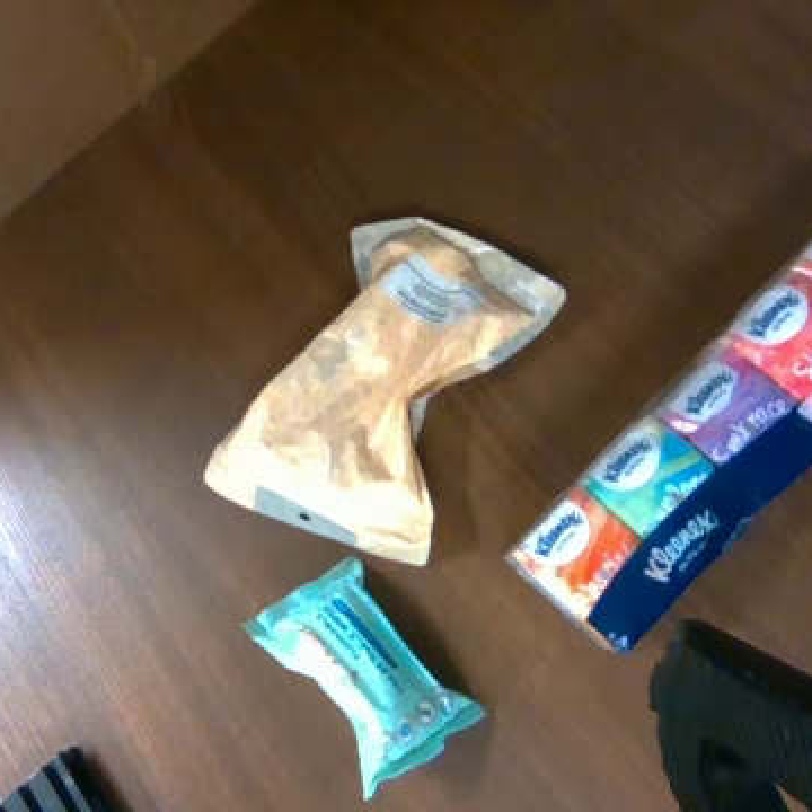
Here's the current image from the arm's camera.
<question>Relative to my gripper, is the teal packet at (328, 632) on the left or the right? Reply in plain English.</question>
<answer>Easy: right.</answer>
<question>How far in front of the tool tip does the tan pouch at (312, 463) sit along the approach axis, ignoring sideways offset, in m? Round it. Reply in plain English.</question>
<answer>Roughly 0.32 m.</answer>
<question>Does the TCP fall short of the teal packet at (328, 632) after 0.33 m along its heading?</question>
<answer>No</answer>
